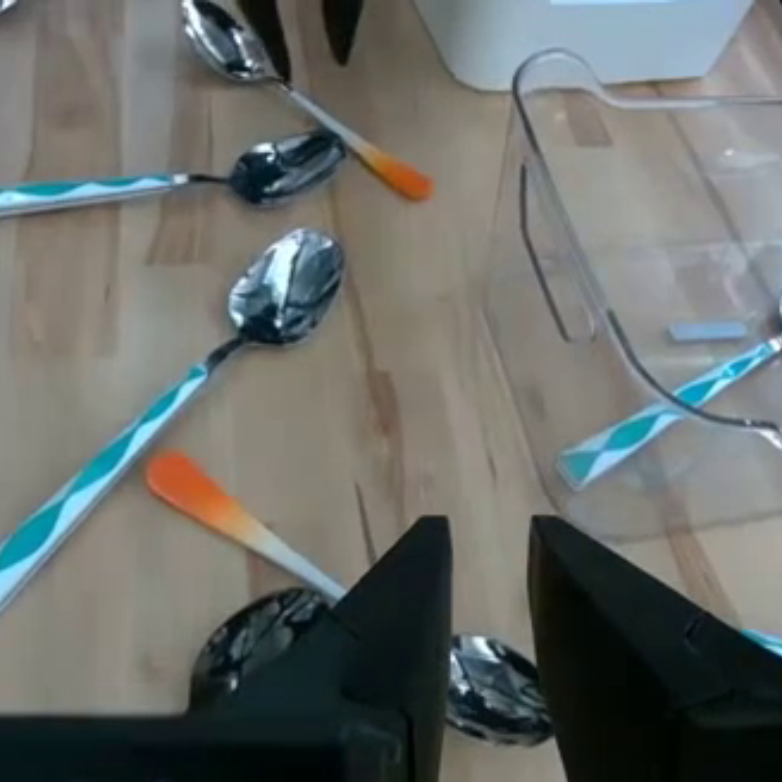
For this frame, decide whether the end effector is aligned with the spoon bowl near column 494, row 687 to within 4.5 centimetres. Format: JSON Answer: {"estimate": false}
